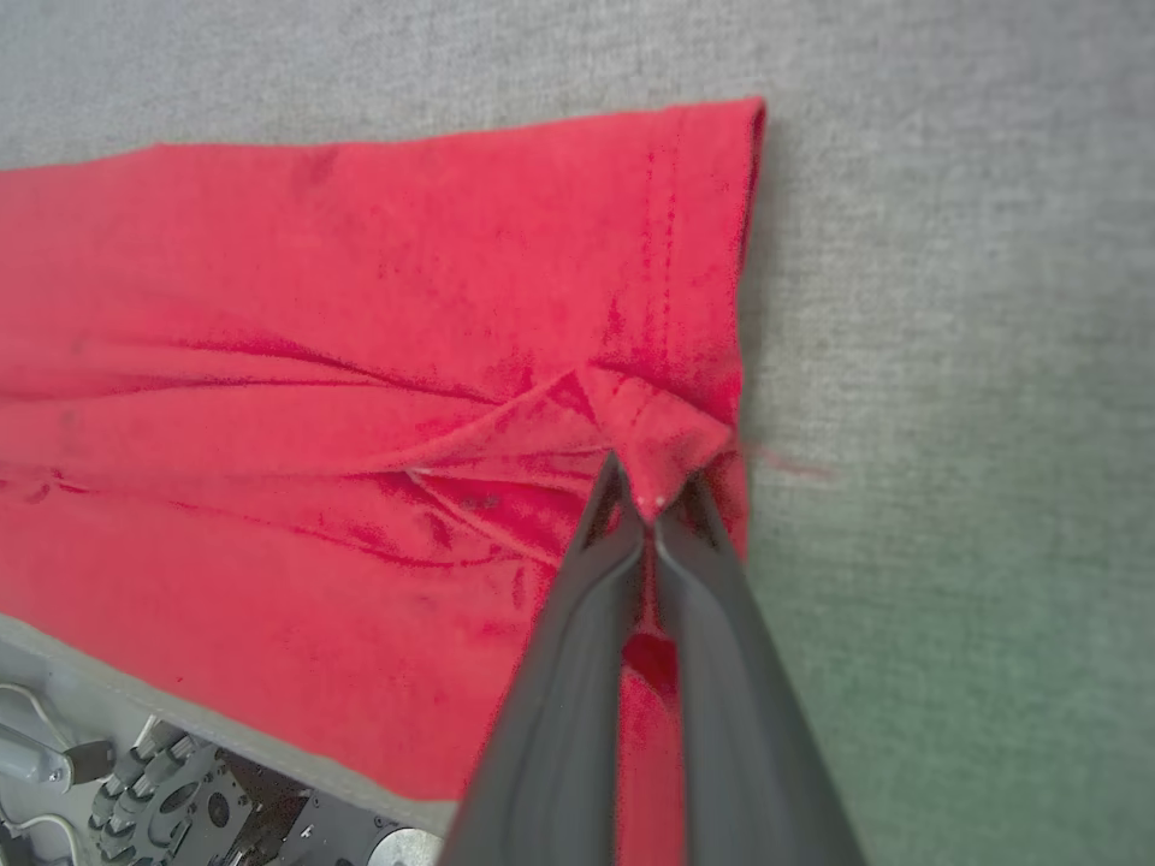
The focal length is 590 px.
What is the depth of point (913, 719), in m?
0.09
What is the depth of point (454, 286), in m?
0.12
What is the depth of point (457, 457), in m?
0.12
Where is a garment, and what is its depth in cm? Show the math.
Pixel: (297, 302)
Opposite edges: (320, 146), (320, 755)
Size in pixels = 755 − 146 = 609 px
Physical size ≈ 14.3 cm
Depth = focal length × physical size / size in pixels = 590 × 14.3 / 609 = 13.9 cm
